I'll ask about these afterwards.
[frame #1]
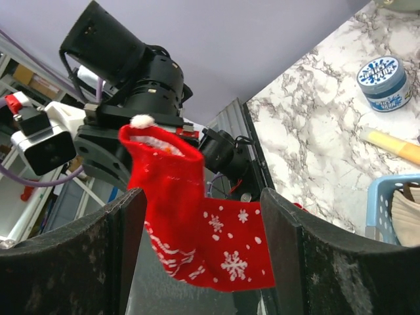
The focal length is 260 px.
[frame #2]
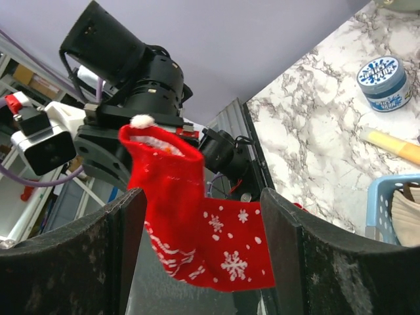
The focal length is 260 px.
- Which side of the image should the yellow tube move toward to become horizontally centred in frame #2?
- left
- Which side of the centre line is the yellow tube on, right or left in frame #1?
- right
